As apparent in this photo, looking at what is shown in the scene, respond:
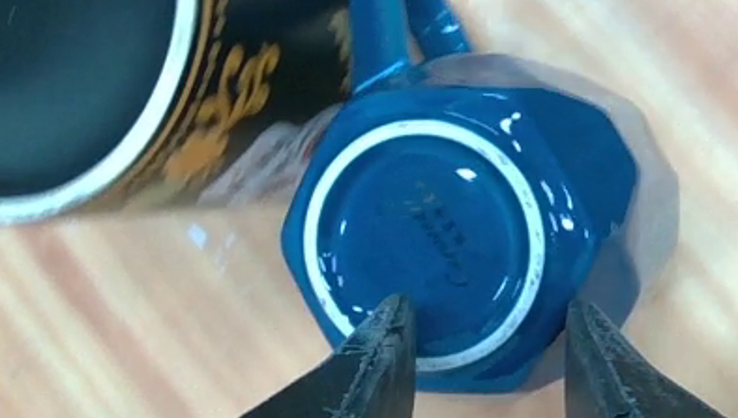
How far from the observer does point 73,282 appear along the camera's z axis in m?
0.33

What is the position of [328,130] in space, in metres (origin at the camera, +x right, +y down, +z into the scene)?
(-0.007, -0.015, 0.158)

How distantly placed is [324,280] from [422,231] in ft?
0.07

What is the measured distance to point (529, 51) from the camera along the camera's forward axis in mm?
249

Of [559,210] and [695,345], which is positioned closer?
[559,210]

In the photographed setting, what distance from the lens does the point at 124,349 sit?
1.044 feet

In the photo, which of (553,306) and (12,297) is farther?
(12,297)

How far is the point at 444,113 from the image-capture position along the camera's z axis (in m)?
0.15

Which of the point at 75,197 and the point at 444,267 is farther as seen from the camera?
the point at 75,197

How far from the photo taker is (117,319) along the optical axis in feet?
1.04

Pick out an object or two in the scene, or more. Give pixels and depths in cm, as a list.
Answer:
- blue mug [457, 244]: 14.8 cm

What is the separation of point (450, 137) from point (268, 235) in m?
0.15

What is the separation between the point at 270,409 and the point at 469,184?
2.56 inches

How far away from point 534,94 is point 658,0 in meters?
0.10

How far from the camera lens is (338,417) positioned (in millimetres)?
92

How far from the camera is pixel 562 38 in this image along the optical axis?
0.801ft

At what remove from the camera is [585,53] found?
0.24 metres

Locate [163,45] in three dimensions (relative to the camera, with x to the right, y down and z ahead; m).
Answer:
(-0.040, -0.033, 0.171)
